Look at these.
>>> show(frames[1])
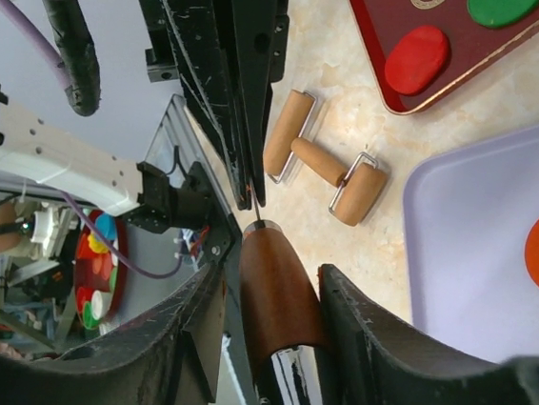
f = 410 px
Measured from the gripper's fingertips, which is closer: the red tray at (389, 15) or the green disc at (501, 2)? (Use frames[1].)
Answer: green disc
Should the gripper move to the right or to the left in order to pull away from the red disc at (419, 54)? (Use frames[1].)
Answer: left
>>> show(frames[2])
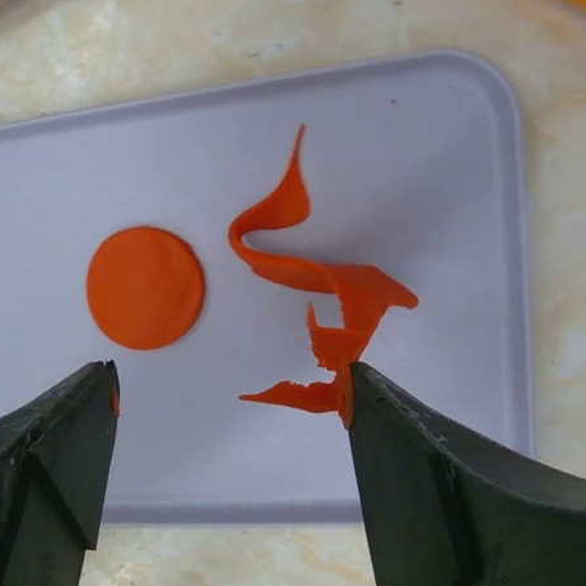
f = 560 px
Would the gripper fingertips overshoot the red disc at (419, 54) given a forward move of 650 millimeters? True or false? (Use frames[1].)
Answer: True.
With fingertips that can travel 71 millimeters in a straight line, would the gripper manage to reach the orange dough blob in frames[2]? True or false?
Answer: False.
